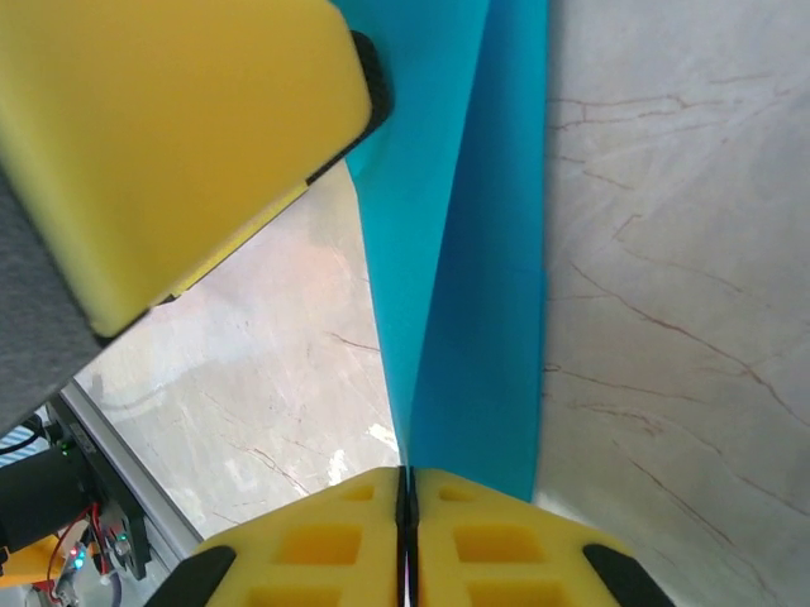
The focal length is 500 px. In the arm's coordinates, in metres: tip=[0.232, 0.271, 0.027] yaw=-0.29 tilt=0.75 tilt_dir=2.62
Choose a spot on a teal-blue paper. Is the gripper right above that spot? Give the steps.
Teal-blue paper: at (448, 177)
Spot straight below the gripper: (457, 456)
Offset right in the image ≈ -0.003 m
Offset up in the image ≈ 0.056 m
Image right, in the arm's axes = (cos(yaw), sin(yaw)) = (cos(-0.29), sin(-0.29)) = (0.958, -0.286)
Image up, in the arm's axes = (-sin(yaw), cos(yaw)) = (0.286, 0.958)
Move = offset right × image right + offset up × image up = -0.003 × (0.958, -0.286) + 0.056 × (0.286, 0.958) = (0.013, 0.055) m
Goal = tip + move = (0.232, 0.271) + (0.013, 0.055) = (0.245, 0.326) m
Length of the move = √(0.013² + 0.055²) = 0.057 m
Lined up (within 0.02 m)? 0.057 ≥ 0.02, so no
